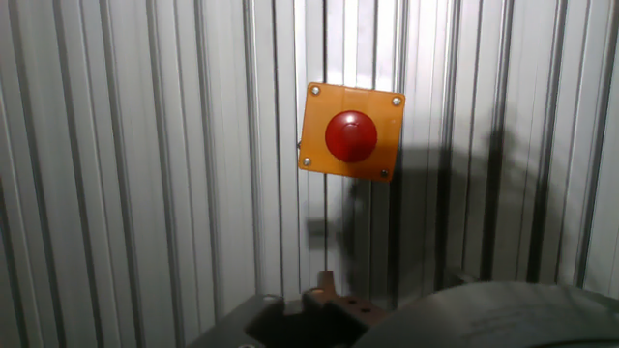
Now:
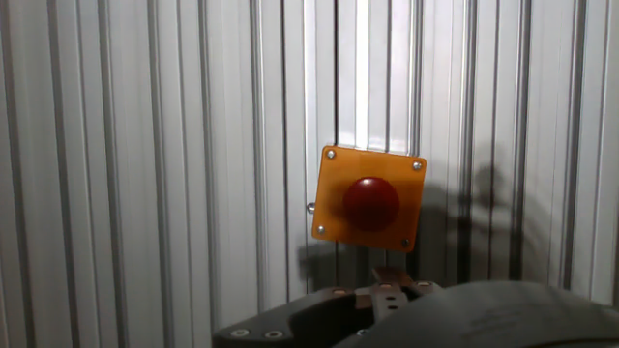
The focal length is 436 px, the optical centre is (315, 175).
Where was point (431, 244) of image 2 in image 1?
[413, 179]
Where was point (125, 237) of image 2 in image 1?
[128, 170]
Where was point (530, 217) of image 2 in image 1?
[508, 155]
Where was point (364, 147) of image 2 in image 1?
[351, 86]
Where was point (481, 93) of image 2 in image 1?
[465, 32]
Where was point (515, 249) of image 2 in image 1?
[493, 185]
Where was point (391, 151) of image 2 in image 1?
[376, 90]
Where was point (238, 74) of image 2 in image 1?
[230, 13]
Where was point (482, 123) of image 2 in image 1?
[465, 62]
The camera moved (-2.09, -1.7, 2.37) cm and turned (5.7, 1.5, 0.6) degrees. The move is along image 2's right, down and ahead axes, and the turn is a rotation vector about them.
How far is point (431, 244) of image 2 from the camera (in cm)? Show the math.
In image 1: (413, 179)
Lens distortion: small
Corrected for the turn = (413, 179) rotated by (-5.7, -1.5, -0.6) degrees = (402, 221)
Disparity in x = 402 - 431 = -29 px
Pixels from centre = 402 - 315 = 87 px
Depth = (focal length * move right - pixels from centre * move ahead) / disparity = (436 * (-2.09) - 87 * 2.37) / (-29) = (-911.24 - 206.19) / (-29) = -1117.43 / (-29) = 38.5 cm
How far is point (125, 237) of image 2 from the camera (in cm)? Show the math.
In image 1: (128, 170)
Lens distortion: small
Corrected for the turn = (128, 170) rotated by (-5.7, -1.5, -0.6) degrees = (114, 216)
Disparity in y = 216 - 237 = -21 px
Pixels from centre = 216 - 175 = 41 px
Depth = (focal length * move down - pixels from centre * move ahead) / disparity = (436 * (-1.7) - 41 * 2.37) / (-21) = (-741.2 - 97.17) / (-21) = -838.37 / (-21) = 39.9 cm
